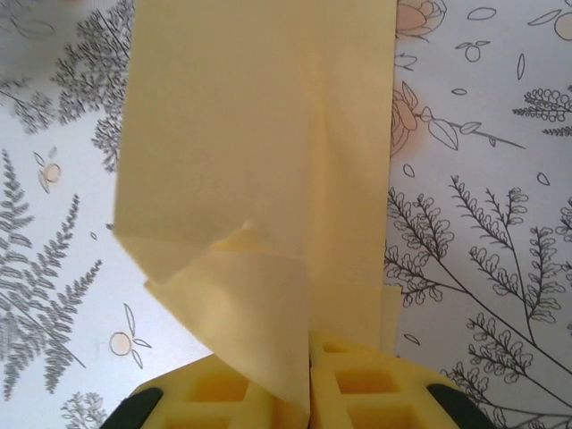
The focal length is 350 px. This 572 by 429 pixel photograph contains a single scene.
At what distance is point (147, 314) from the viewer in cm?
12.1

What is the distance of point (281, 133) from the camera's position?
4.66 inches

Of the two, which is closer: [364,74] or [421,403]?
[421,403]

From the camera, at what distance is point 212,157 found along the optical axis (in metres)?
0.125

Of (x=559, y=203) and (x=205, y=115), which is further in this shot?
(x=205, y=115)

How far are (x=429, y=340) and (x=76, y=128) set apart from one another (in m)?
0.150

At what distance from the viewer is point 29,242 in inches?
5.36

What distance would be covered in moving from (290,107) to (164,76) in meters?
0.054

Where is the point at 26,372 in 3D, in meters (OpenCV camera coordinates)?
(-0.097, 0.058, 0.128)

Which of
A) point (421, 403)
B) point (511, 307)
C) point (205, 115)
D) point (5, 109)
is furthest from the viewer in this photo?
point (5, 109)

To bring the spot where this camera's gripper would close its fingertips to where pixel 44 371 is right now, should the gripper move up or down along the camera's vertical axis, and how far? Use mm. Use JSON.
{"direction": "down", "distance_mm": 22}

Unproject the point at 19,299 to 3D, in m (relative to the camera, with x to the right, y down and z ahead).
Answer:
(-0.104, 0.033, 0.133)

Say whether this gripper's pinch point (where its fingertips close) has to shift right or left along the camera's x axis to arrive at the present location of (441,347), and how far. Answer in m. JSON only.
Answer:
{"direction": "right", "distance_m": 0.043}

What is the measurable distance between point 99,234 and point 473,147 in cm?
13.3

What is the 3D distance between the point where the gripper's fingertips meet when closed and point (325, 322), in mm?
16

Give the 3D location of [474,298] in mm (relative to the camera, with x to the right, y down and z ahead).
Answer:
(54, 24, 100)

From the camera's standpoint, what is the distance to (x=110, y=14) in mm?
144

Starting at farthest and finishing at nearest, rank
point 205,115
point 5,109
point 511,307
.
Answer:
point 5,109 > point 205,115 > point 511,307

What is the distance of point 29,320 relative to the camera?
131mm

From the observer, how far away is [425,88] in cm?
11.2

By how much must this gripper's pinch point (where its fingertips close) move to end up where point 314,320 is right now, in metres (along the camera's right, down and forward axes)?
(0.007, -0.004, 0.012)

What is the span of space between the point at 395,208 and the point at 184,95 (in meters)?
0.087

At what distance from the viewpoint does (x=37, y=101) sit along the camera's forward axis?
146 millimetres

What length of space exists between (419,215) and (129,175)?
10.4 cm

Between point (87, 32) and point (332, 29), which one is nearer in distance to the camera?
point (332, 29)

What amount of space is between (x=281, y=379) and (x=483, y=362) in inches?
2.59

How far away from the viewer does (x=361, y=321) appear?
0.344 ft
